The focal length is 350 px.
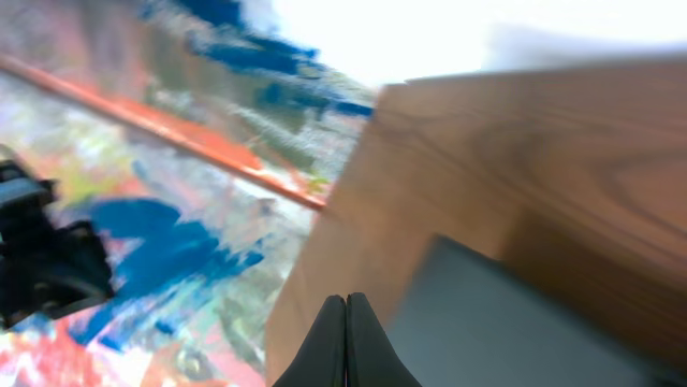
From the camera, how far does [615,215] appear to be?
27.7 centimetres

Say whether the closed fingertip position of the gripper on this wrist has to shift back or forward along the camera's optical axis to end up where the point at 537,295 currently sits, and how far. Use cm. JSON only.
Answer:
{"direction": "forward", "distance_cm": 12.9}

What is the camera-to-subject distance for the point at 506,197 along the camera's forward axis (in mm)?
391

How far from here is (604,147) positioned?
309mm

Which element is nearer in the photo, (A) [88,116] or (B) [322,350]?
(B) [322,350]

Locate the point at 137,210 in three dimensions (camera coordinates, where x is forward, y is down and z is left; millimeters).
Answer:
(951, 51, 556)

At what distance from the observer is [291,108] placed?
97.4 centimetres

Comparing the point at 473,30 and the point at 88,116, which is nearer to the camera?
the point at 473,30

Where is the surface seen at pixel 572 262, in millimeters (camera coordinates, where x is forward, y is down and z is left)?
(293, 60, -197)

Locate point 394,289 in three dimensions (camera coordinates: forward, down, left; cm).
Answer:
(51.8, 14.6, -8.1)

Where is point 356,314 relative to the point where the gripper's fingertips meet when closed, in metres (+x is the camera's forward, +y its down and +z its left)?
(-0.016, -0.007, -0.004)

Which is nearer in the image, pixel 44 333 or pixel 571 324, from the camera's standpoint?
pixel 571 324

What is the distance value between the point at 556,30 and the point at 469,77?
0.189 m

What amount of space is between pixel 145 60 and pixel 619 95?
3.142 ft

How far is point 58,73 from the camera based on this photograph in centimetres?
83.6

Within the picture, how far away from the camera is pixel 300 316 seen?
83.5cm

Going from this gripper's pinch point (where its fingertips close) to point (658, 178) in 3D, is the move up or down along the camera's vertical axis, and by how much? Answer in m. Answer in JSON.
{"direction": "up", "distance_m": 0.044}

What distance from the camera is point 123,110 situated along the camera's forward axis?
885mm

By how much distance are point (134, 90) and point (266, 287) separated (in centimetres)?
66.4

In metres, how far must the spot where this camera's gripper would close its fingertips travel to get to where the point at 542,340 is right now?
0.173

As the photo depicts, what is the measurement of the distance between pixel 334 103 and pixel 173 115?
433mm

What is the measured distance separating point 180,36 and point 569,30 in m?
0.846

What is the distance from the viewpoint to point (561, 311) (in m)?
0.204

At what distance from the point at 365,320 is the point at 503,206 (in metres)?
0.360

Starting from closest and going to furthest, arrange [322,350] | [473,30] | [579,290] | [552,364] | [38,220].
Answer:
[322,350]
[552,364]
[579,290]
[38,220]
[473,30]

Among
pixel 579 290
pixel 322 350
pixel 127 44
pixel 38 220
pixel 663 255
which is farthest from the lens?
pixel 127 44

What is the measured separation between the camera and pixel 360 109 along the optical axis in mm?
1006
